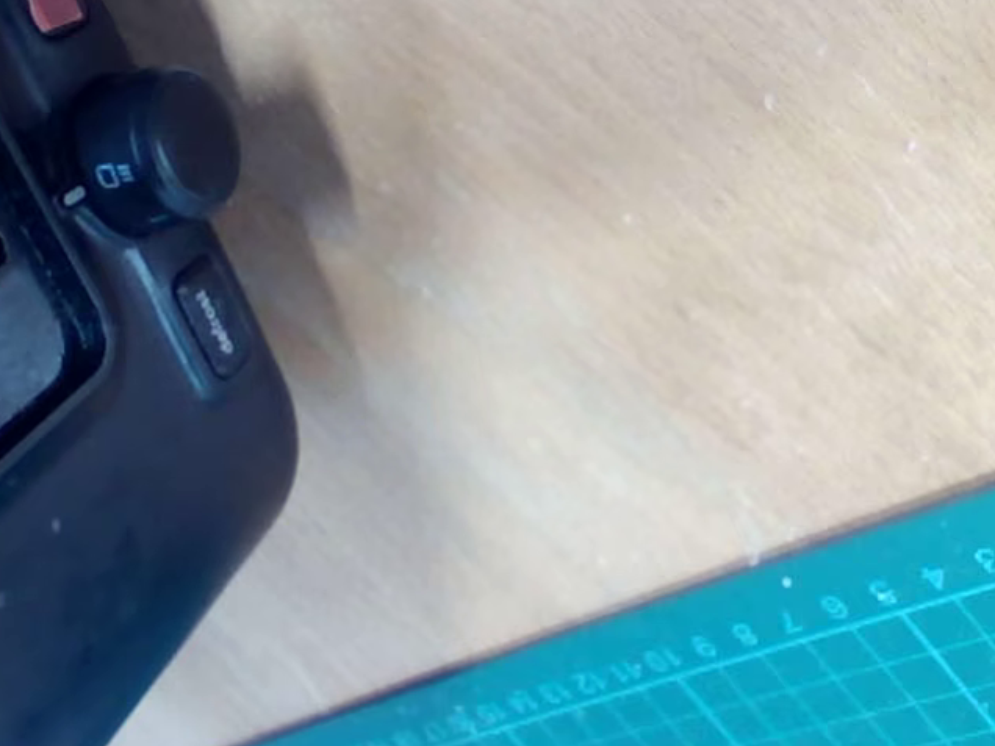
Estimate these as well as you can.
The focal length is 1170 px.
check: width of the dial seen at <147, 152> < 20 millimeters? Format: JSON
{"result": false}

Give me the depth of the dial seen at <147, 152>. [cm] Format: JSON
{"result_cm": 24.3}

